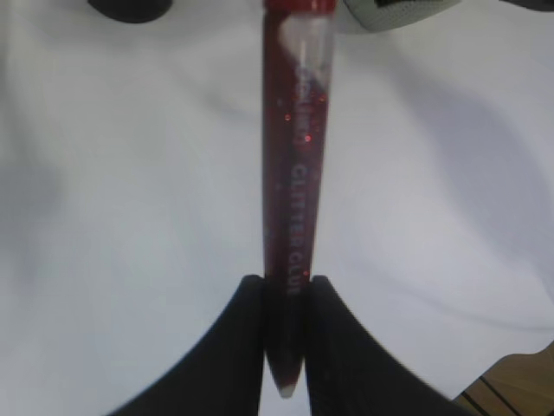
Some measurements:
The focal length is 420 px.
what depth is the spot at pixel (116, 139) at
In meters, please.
Looks like 0.330 m.
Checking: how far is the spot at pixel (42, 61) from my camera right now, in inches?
Estimated at 12.6 in.
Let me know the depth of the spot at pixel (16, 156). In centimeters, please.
About 30.3 cm.
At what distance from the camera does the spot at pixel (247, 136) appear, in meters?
About 0.370 m from the camera.
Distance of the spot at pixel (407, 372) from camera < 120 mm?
Yes
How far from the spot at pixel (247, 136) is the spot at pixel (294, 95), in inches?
Somewhere around 11.4 in.
